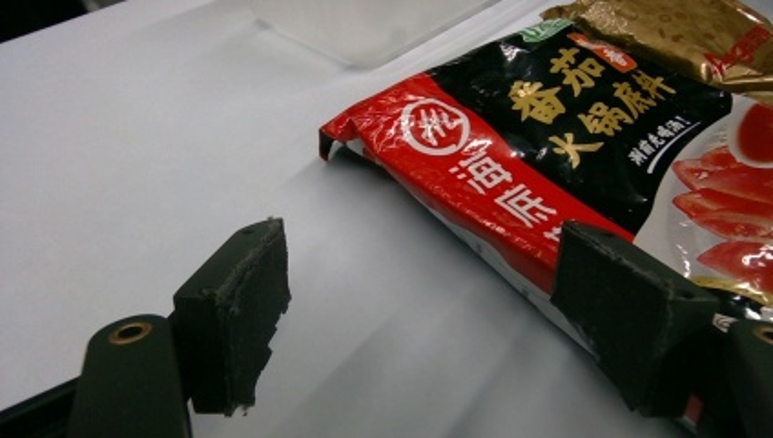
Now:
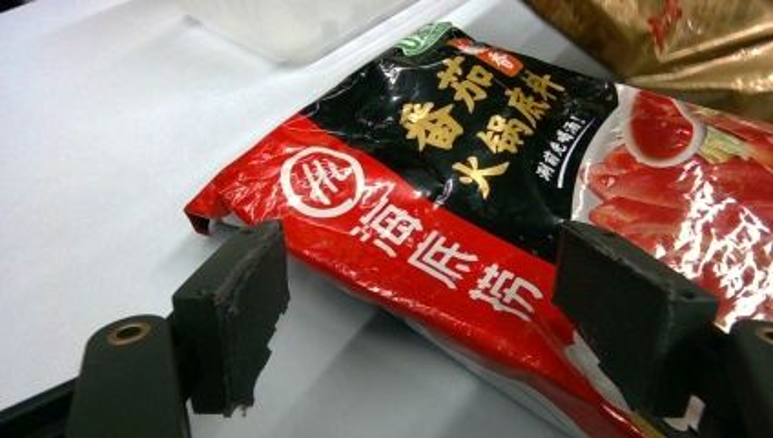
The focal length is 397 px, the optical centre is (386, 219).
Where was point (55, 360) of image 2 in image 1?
hidden
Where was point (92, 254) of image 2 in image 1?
[180, 234]
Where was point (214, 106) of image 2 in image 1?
[287, 104]
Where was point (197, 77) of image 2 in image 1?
[270, 76]
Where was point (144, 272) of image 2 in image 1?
hidden
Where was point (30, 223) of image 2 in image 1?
[123, 202]
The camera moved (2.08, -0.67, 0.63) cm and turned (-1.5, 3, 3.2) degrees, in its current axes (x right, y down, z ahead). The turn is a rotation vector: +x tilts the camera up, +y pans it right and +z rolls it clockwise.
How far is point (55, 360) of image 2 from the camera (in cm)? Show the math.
In image 1: hidden, so can't triangulate
Depth ≈ 12.7 cm
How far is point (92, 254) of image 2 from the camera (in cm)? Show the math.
In image 1: (180, 234)
Lens distortion: small
Corrected for the turn = (180, 234) rotated by (1.5, -3, -3.2) degrees = (154, 236)
Shift in x = 154 - 92 = 62 px
Pixels from centre = 154 - 386 = -232 px
Depth = (focal length × move right - pixels from centre × move ahead) / shift = (397 × 2.08 - (-232) × 0.63) / 62 = (825.76 - (-146.16)) / 62 = 971.92 / 62 = 15.7 cm
